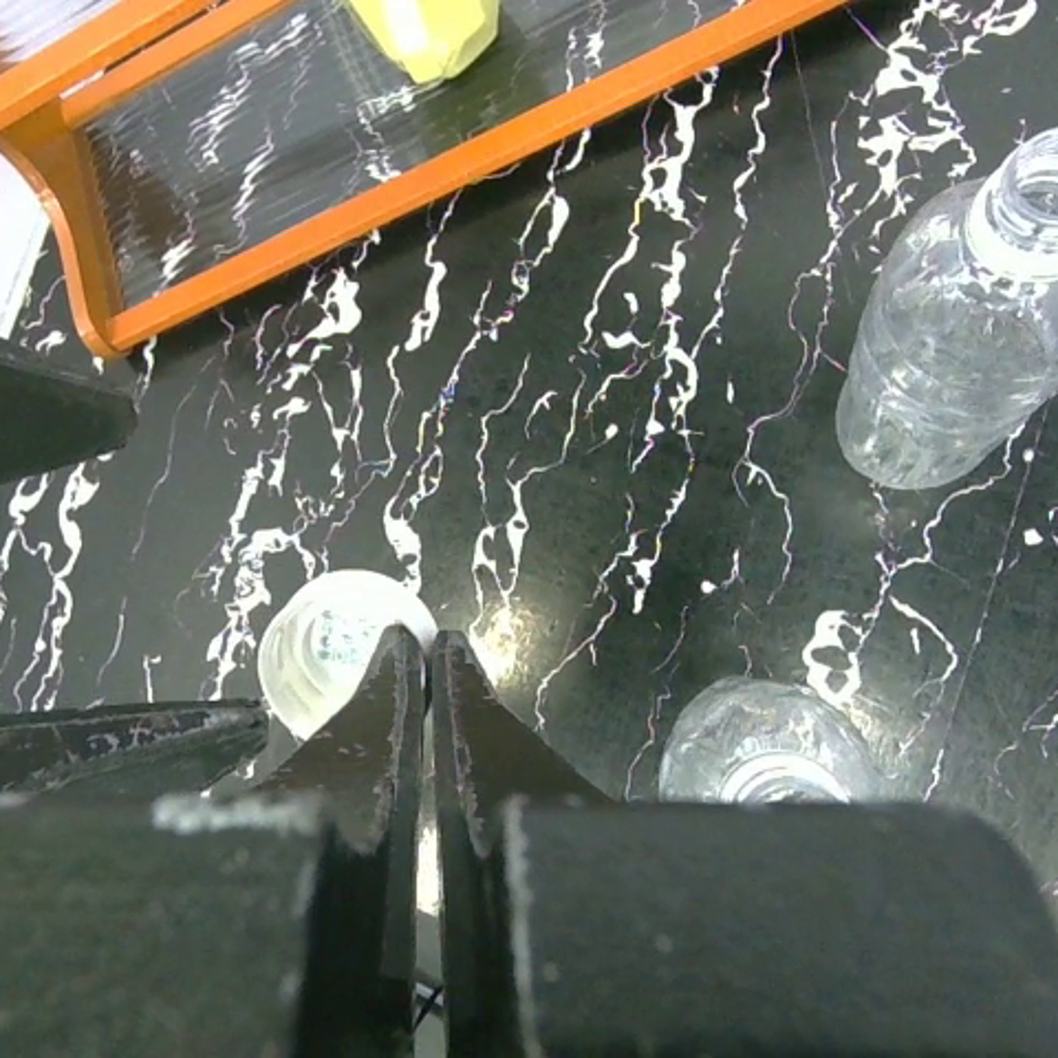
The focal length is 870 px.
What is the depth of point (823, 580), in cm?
39.3
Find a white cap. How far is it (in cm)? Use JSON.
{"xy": [320, 640], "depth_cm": 14.9}
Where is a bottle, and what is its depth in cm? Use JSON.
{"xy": [1006, 285], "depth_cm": 21.9}
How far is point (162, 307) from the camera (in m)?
0.508
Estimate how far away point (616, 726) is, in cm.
41.4
